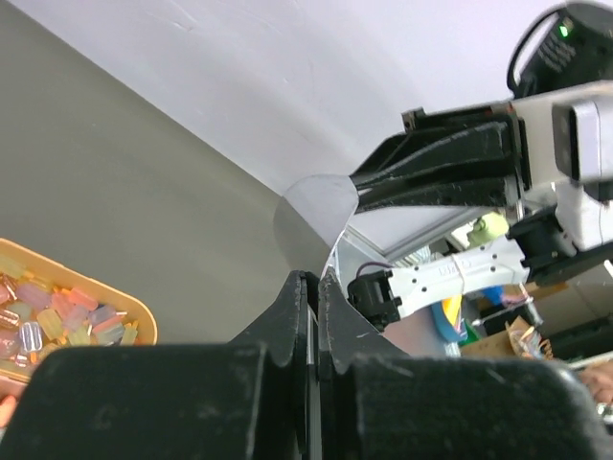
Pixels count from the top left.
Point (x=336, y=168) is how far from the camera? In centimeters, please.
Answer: 78.5 centimeters
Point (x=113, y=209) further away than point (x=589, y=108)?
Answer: Yes
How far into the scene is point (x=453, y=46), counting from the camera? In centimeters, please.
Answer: 61.6 centimeters
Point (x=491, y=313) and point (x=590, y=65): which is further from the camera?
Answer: Point (x=491, y=313)
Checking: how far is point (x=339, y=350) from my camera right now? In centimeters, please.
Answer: 7.4 centimeters
